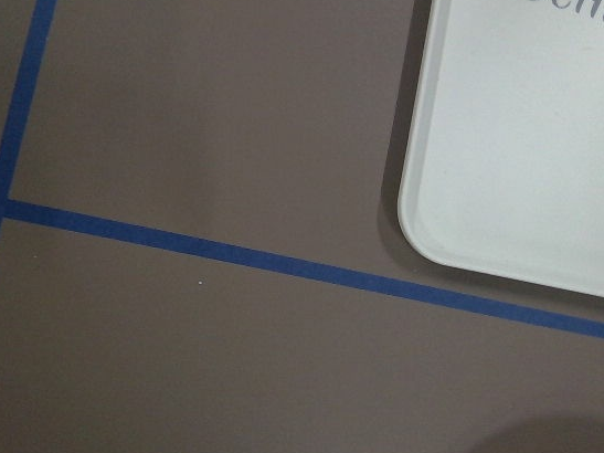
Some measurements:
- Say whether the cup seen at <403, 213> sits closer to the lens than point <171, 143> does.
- I don't see the cup anywhere in the frame.
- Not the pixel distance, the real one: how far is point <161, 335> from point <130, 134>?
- Roughly 11.1 centimeters.
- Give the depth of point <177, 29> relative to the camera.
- Close to 28.9 centimeters.
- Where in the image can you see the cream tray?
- <531, 132>
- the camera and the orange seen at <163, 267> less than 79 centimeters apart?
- I can't answer that: there isn't an orange in the photo.
